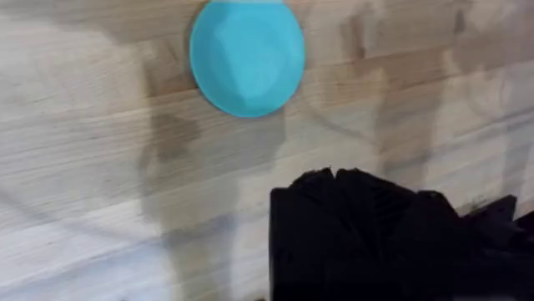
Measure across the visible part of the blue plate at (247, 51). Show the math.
Actual size ≈ 11.4 cm
Edge pixels: (190, 59), (304, 59)
Size in pixels = 304 − 190 = 114 px
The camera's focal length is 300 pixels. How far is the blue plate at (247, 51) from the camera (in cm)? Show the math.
Distance = focal length × actual size / size in pixels = 300 × 11.4 / 114 = 30.0 cm
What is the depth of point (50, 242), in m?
0.269
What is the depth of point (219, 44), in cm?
27.5
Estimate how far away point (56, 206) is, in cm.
26.2
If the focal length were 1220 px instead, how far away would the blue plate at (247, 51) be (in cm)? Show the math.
Distance = focal length × actual size / size in pixels = 1220 × 11.4 / 114 = 122.0 cm
